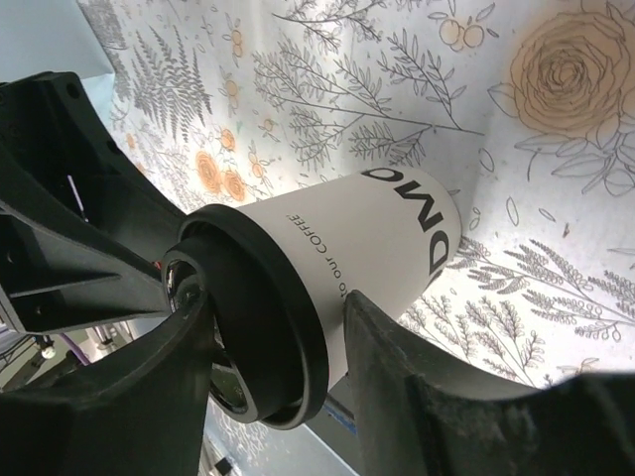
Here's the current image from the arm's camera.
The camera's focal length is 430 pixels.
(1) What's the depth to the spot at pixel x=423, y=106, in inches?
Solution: Roughly 7.9 in.
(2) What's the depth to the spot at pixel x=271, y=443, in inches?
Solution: Roughly 21.8 in.
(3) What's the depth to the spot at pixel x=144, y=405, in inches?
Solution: Roughly 2.7 in.
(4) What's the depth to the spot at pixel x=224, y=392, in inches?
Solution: Roughly 6.0 in.
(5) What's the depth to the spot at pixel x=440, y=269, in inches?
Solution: Roughly 8.0 in.
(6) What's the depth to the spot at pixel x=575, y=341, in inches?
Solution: Roughly 7.7 in.
